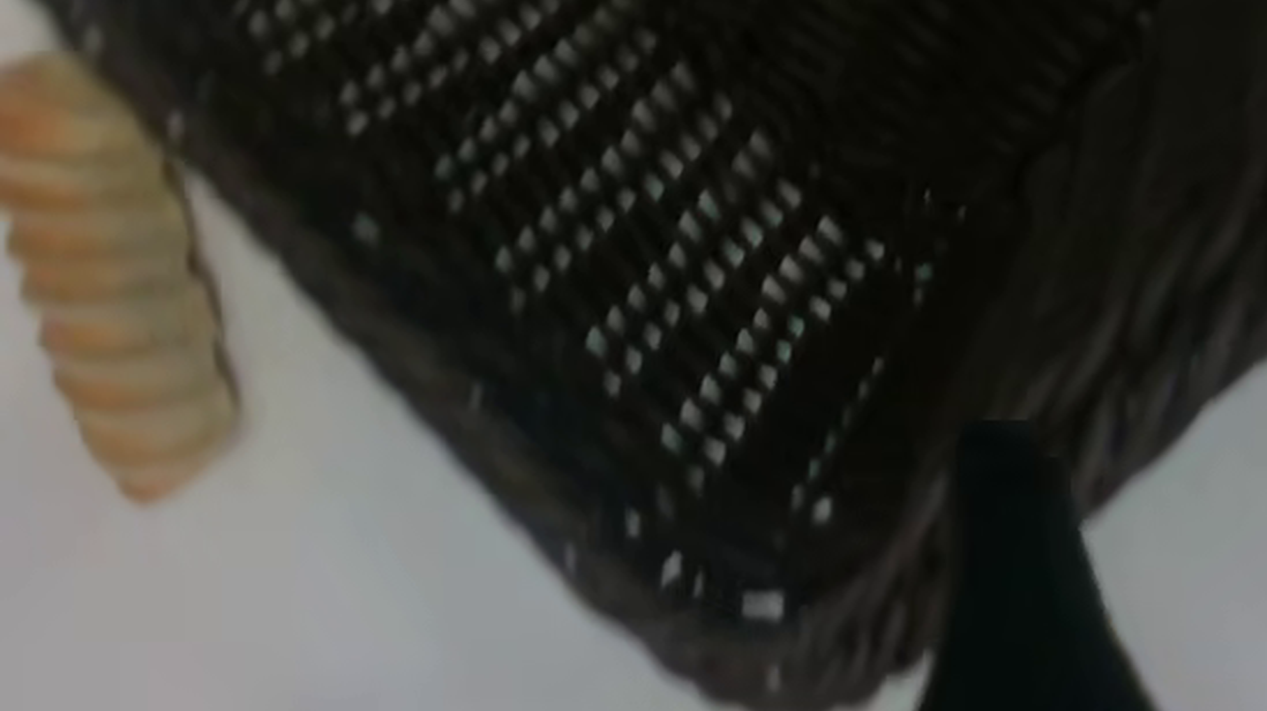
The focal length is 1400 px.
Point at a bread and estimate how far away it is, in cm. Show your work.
Position in the image: (105, 278)
Edge pixels: (42, 54), (181, 482)
Span in pixels = √((181 - 42)² + (482 - 54)²) = 450 px
Physical span ≈ 14.7 cm
Distance = focal length × physical span / span in pixels = 1400 × 14.7 / 450 = 45.7 cm
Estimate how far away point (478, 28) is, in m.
0.277
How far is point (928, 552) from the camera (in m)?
0.186
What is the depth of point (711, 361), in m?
0.249
